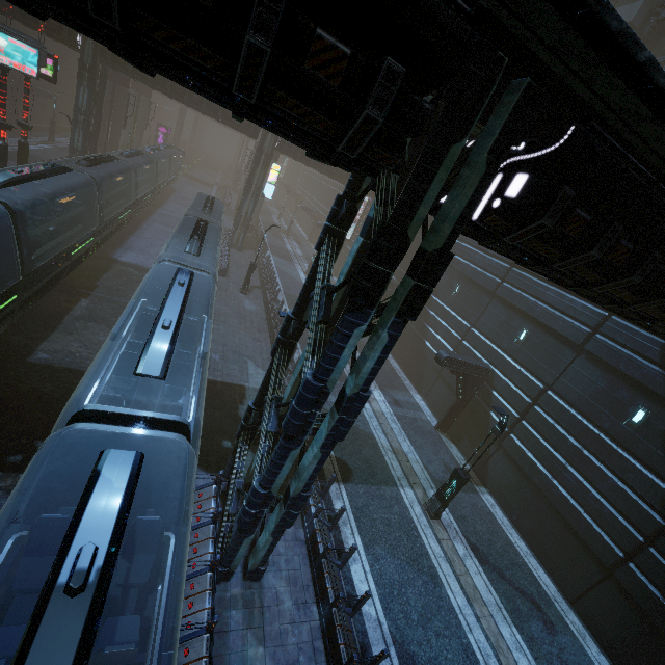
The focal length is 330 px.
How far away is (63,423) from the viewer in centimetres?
1171

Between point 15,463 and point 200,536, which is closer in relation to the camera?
point 200,536

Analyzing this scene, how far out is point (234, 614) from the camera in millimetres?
8211

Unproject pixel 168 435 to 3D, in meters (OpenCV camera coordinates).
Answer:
(-2.97, 1.88, 6.04)

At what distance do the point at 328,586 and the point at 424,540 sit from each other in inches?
205

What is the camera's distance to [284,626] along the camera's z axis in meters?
8.44

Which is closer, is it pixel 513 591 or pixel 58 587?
pixel 58 587

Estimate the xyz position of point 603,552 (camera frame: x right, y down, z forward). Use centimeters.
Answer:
(1001, 813, 1230)

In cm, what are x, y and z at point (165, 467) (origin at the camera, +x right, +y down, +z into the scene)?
(-318, 256, 634)

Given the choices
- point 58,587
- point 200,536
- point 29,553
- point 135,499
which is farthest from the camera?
point 200,536

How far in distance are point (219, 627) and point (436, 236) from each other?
32.5 feet

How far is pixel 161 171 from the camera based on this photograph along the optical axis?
129 feet

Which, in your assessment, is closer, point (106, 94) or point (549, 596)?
point (549, 596)

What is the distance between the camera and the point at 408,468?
1587cm

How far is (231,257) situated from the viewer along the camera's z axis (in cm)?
3142

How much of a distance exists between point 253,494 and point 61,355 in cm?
1235

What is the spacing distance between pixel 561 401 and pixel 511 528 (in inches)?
247

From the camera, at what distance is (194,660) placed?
676cm

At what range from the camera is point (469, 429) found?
19.0m

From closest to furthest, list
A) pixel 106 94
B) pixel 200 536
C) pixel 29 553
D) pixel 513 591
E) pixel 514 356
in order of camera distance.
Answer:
pixel 29 553 < pixel 200 536 < pixel 513 591 < pixel 514 356 < pixel 106 94

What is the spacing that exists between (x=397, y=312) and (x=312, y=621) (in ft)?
28.6

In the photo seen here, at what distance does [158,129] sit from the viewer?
2251 inches

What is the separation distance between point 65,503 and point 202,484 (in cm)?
495
